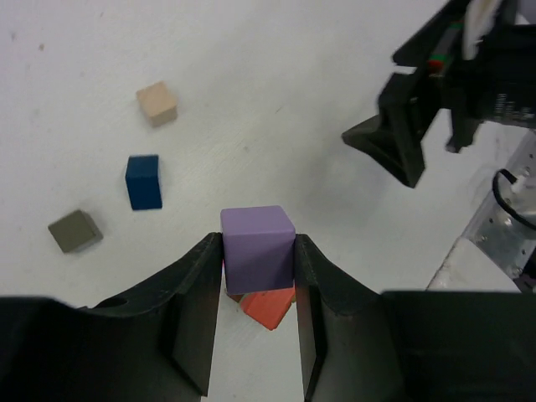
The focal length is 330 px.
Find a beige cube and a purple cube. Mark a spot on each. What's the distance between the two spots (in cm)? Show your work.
Beige cube: pixel (157, 100), depth ≈ 34.8 cm
Purple cube: pixel (260, 234), depth ≈ 13.4 cm
Difference across the image ≈ 17.1 cm
Depth difference = 34.8 - 13.4 = 21.4 cm
Distance = sqrt(difference across the image^2 + depth difference^2) = sqrt(17.1^2 + 21.4^2) = 27.4 cm
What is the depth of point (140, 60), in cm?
37.0
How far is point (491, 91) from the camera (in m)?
0.196
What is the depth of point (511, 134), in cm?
46.1
